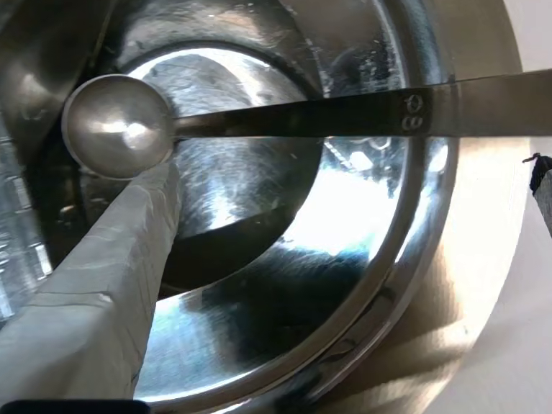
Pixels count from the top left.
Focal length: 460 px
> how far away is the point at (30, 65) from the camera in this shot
Around 171 mm.
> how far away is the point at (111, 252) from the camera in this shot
Around 91 mm.
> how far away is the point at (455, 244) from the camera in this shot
Around 171 mm.
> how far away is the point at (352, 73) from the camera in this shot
Around 175 mm.
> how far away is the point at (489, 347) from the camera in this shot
Around 181 mm.
